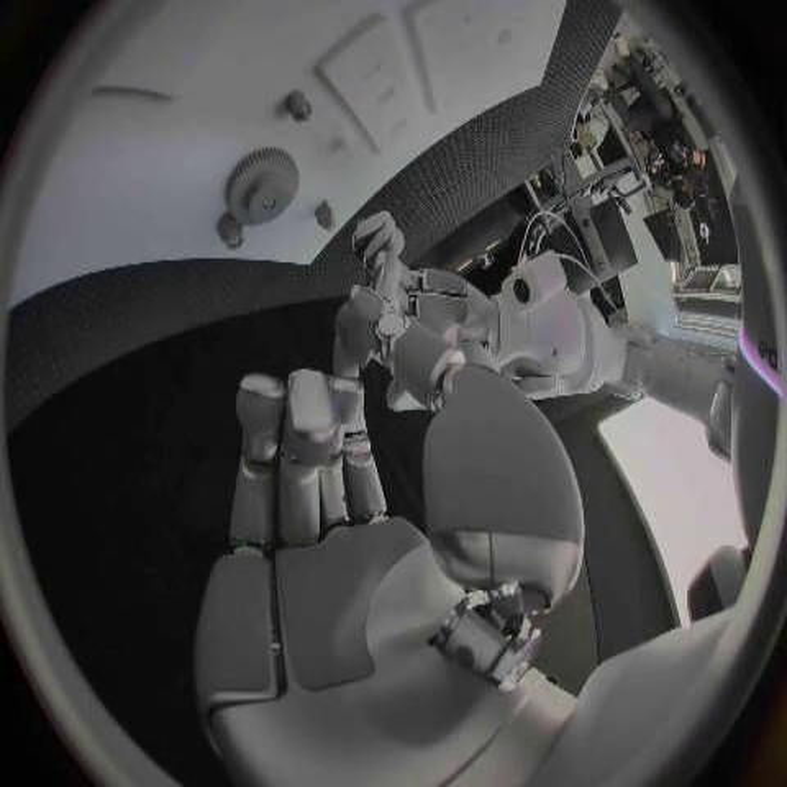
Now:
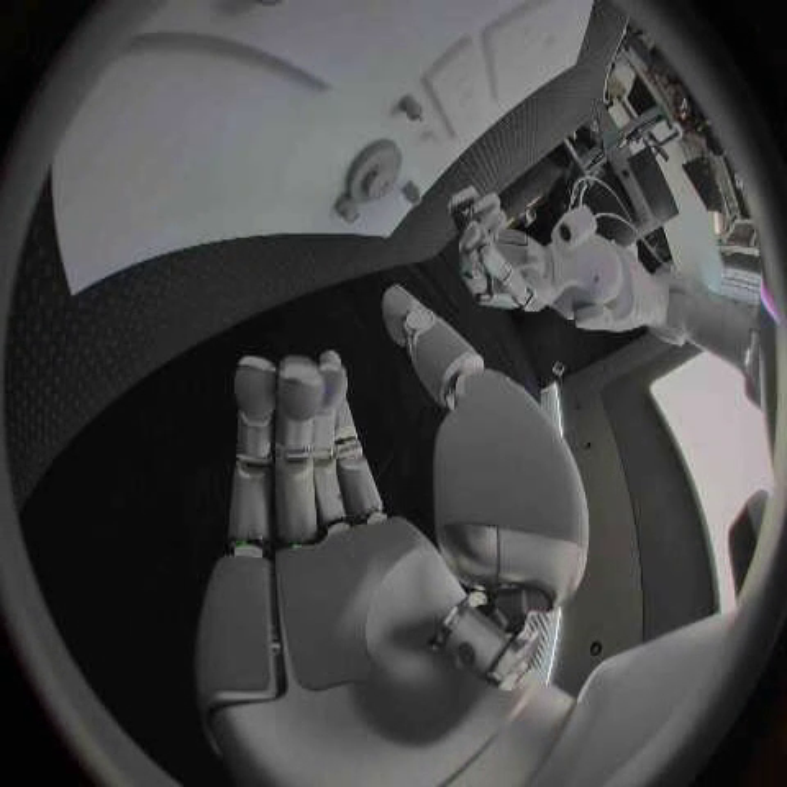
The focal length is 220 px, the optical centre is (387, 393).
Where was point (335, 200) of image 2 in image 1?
[216, 221]
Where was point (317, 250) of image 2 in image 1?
[212, 276]
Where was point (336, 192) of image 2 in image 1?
[217, 211]
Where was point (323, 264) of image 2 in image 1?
[226, 291]
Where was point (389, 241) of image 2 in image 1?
[312, 270]
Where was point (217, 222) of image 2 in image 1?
[79, 252]
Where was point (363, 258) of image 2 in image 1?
[280, 286]
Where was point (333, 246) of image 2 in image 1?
[233, 272]
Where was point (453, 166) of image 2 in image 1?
[384, 190]
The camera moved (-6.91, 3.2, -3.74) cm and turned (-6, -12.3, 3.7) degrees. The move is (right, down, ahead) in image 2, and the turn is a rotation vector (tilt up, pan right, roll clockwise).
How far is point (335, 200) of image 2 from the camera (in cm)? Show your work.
Same point in image 1: (216, 221)
Lens distortion: too large to triangulate
Depth by eye ≈ 18.5 cm
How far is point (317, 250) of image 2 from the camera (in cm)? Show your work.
Same point in image 1: (212, 276)
Lens distortion: too large to triangulate
Depth by eye ≈ 24.5 cm
